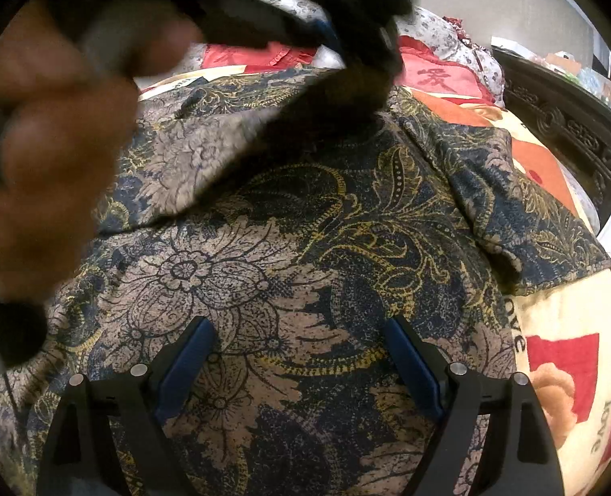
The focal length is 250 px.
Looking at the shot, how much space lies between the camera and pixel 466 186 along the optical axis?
0.142 meters

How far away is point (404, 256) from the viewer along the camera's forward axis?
0.132 meters

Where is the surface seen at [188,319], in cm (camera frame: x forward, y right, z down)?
(11.0, -5.8, 3.6)

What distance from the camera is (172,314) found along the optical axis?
11.1cm

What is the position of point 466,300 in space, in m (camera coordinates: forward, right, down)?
(0.114, 0.090, 0.029)

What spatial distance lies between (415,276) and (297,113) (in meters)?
0.160

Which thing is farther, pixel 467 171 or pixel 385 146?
pixel 385 146

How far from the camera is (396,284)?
0.402 feet

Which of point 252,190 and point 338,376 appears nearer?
point 338,376

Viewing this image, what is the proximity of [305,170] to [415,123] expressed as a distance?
121 millimetres

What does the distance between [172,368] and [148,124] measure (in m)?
0.289

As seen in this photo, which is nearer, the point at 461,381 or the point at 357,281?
the point at 461,381

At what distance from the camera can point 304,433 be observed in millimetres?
79

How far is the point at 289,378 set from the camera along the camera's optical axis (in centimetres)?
9.5

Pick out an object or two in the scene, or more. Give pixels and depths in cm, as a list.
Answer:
- lifted sleeve (187, 151): 19.1 cm

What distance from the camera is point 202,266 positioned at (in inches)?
5.15

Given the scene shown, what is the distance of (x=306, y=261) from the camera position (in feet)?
0.432

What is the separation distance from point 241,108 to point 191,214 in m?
0.131
